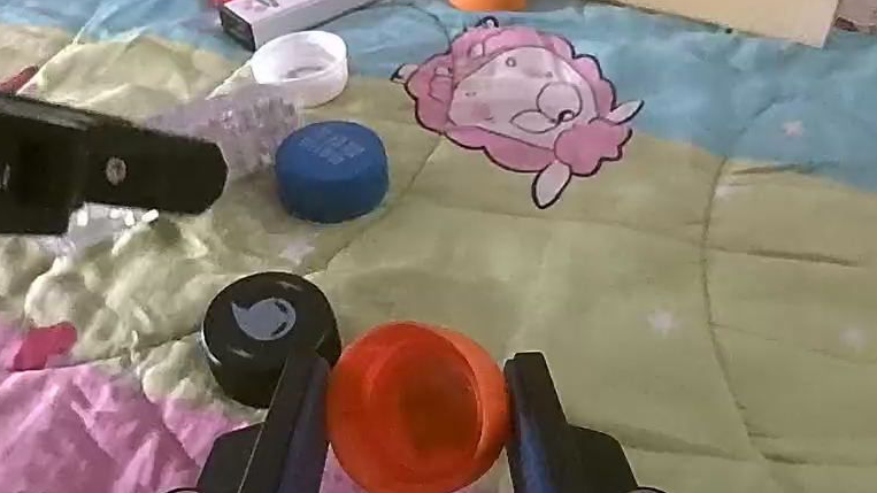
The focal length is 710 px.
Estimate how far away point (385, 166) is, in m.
0.188
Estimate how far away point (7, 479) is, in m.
0.125
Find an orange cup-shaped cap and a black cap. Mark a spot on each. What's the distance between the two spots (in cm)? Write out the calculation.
Orange cup-shaped cap: pixel (418, 405), depth: about 11.2 cm
Black cap: pixel (271, 316), depth: about 14.8 cm
Offset in the image plane: about 3.2 cm
Depth offset = 14.8 - 11.2 = 3.6 cm
Distance = sqrt(offset in the image plane^2 + depth offset^2) = sqrt(3.2^2 + 3.6^2) = 4.8 cm
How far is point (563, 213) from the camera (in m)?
0.185
